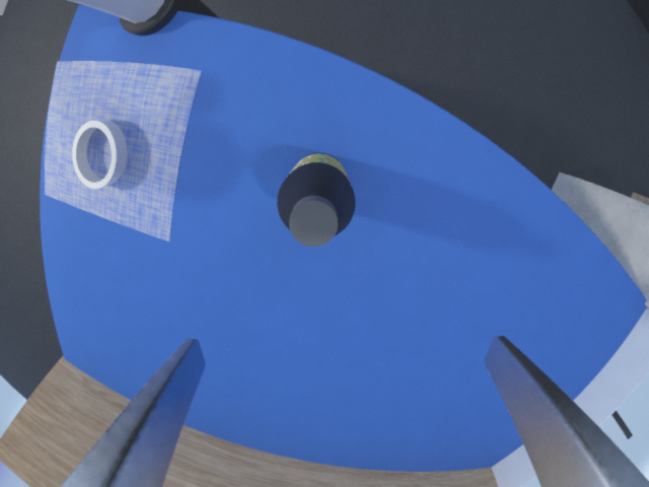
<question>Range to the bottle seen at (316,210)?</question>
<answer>17.0 centimeters.</answer>
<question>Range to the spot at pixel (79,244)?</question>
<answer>35.4 centimeters.</answer>
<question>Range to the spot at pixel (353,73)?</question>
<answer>27.2 centimeters.</answer>
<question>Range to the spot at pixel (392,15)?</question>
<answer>72.7 centimeters.</answer>
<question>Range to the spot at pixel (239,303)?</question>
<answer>38.8 centimeters.</answer>
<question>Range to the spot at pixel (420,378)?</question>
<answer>45.3 centimeters.</answer>
